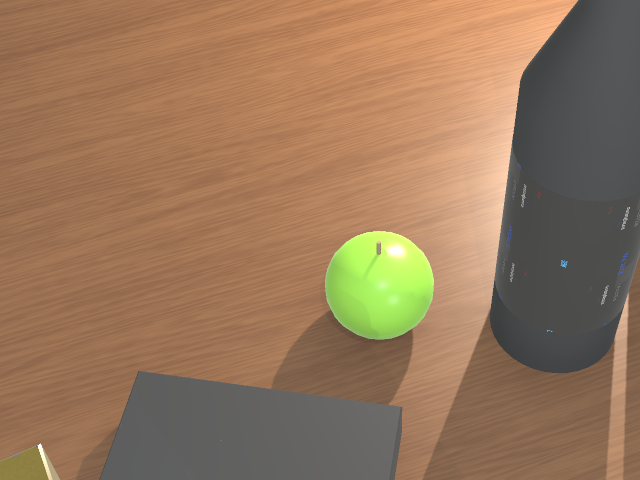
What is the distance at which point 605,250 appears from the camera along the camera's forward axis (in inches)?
19.89

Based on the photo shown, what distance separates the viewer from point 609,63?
1.419ft

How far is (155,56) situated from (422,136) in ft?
0.758

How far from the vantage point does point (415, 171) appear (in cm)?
70.3

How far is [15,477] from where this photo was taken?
0.252 metres

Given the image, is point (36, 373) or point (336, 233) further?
point (336, 233)

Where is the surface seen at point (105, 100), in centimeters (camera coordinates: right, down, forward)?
(-16.5, -10.7, 77.0)

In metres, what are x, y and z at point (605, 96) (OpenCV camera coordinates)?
(0.125, -0.063, 0.439)

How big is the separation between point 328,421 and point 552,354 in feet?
0.452

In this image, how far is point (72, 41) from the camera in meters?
0.819

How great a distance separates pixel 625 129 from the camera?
44.5 cm

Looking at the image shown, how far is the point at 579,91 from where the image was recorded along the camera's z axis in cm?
44.3

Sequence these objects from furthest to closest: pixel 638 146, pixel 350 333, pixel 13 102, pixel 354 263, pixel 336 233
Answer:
pixel 13 102
pixel 336 233
pixel 350 333
pixel 354 263
pixel 638 146

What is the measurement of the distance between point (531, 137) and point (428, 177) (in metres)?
0.228

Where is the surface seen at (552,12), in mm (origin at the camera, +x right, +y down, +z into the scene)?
(189, -184, 811)

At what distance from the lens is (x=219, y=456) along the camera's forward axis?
53.4 cm

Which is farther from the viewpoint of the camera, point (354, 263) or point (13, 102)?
point (13, 102)

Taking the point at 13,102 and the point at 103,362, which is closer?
the point at 103,362

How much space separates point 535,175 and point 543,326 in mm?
111

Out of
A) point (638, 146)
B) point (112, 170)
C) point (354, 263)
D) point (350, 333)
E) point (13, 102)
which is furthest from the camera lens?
point (13, 102)

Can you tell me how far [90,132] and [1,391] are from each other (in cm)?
22.5

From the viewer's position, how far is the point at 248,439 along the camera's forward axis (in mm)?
539

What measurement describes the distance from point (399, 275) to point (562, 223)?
11.2cm
